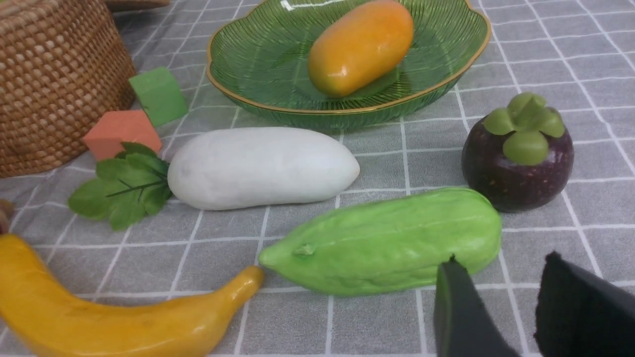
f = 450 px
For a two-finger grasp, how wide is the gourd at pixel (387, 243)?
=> ~0.048 meters
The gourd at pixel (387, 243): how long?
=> ~0.122 meters
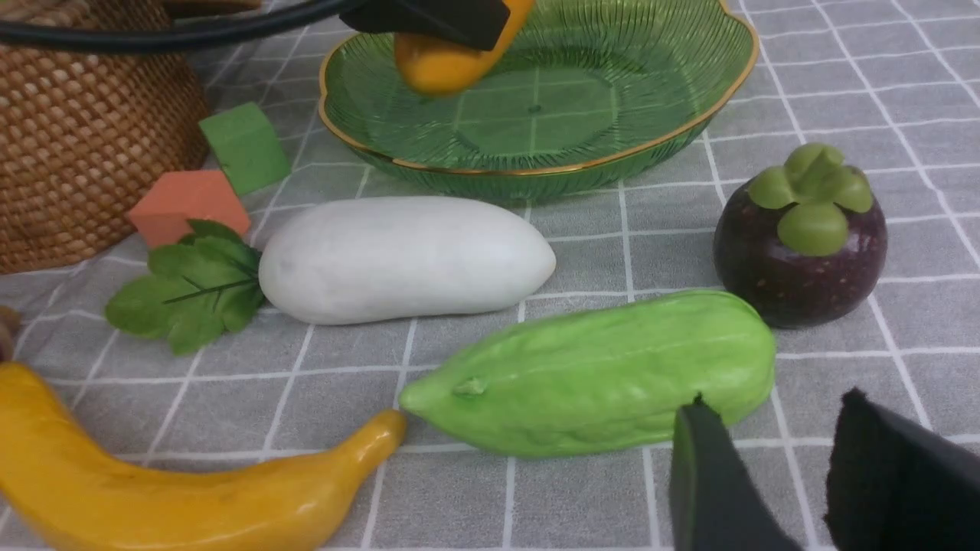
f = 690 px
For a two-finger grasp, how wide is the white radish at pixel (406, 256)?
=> ~0.052 meters
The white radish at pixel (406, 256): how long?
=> ~0.125 meters
